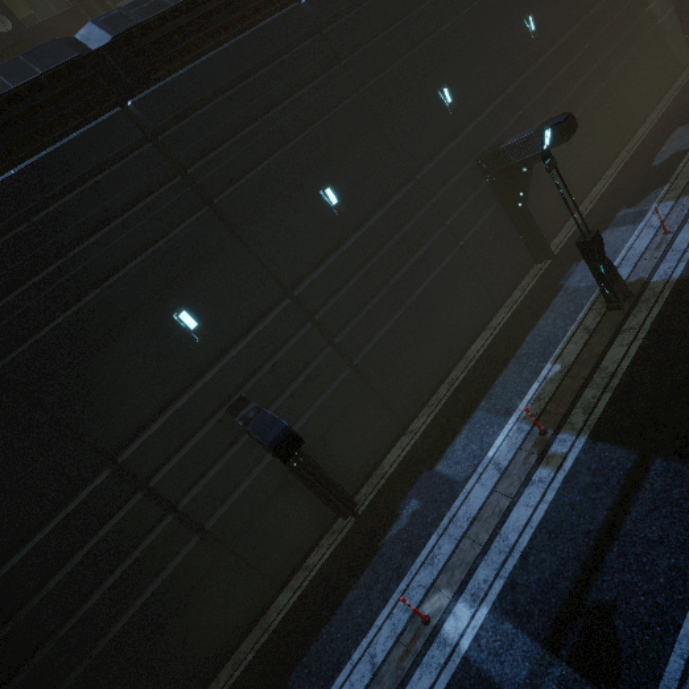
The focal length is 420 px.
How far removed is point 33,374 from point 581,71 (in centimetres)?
2267

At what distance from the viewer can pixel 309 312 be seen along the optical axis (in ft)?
40.8

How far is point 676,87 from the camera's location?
20456mm

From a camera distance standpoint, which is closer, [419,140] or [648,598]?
[648,598]

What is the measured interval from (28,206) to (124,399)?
4.67 metres

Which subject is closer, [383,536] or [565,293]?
[383,536]

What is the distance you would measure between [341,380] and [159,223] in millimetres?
6450

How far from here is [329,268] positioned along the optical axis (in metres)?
12.6

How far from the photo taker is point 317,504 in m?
13.0

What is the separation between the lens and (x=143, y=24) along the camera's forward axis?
1055 cm

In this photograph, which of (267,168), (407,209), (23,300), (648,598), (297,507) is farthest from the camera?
(407,209)

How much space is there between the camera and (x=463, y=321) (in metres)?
15.3

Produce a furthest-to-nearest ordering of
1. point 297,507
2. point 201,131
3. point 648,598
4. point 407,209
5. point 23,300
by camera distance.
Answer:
1. point 407,209
2. point 297,507
3. point 201,131
4. point 23,300
5. point 648,598

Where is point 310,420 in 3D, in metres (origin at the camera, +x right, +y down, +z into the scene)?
(-0.93, 2.19, 12.55)

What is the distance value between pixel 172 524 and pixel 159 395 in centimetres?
323

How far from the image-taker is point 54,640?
10147 millimetres

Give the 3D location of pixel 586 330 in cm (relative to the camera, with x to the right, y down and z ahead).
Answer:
(714, -42, 1189)

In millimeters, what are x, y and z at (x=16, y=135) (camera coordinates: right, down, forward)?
(-7155, -4622, 9664)

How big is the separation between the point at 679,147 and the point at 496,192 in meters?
8.33

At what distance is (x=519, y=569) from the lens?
8.32 metres

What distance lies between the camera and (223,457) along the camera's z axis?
1162cm

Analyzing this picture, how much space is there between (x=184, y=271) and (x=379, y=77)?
8.67 meters

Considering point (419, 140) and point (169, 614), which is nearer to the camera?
point (169, 614)
